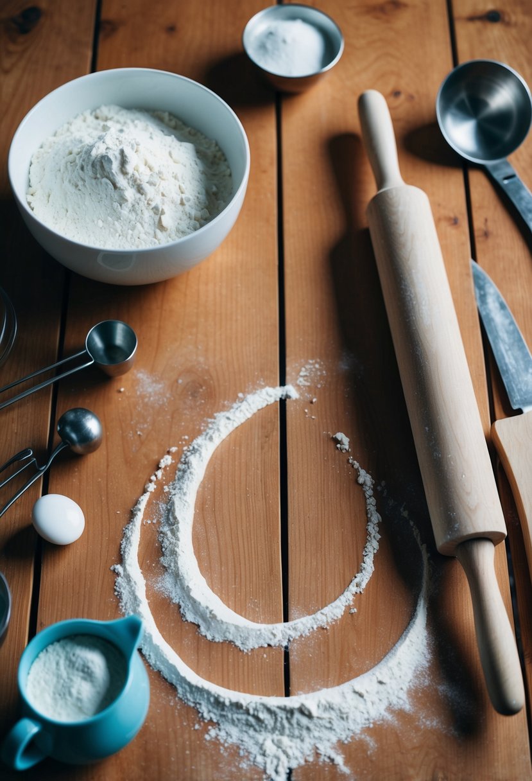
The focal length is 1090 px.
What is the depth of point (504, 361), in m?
0.731
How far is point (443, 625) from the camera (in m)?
0.662
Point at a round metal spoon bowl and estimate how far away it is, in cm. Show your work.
Location: (111, 346)
Edge pixels: (102, 321), (122, 373)
Size in the image = √((122 - 102)² + (373 - 321)²) = 56 px
Physical size ≈ 3.7 cm
Distance = focal length × physical size / size in the image = 1090 × 3.7 / 56 = 72.0 cm
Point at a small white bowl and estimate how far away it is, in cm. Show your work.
Location: (144, 98)
Edge pixels: (115, 284), (148, 68)
Size in the image = √((148 - 115)² + (284 - 68)²) = 219 px
Physical size ≈ 14.5 cm
Distance = focal length × physical size / size in the image = 1090 × 14.5 / 219 = 72.2 cm
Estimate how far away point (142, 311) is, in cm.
74.4
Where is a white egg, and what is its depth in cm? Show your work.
Location: (58, 519)
Edge pixels: (36, 501), (80, 535)
Size in the image = √((80 - 36)² + (535 - 501)²) = 56 px
Physical size ≈ 3.4 cm
Distance = focal length × physical size / size in the image = 1090 × 3.4 / 56 = 66.2 cm
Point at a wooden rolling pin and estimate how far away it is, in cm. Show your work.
Location: (438, 399)
Edge pixels: (373, 90), (513, 713)
Size in the image = √((513 - 373)² + (713 - 90)²) = 639 px
Physical size ≈ 40.2 cm
Distance = focal length × physical size / size in the image = 1090 × 40.2 / 639 = 68.6 cm
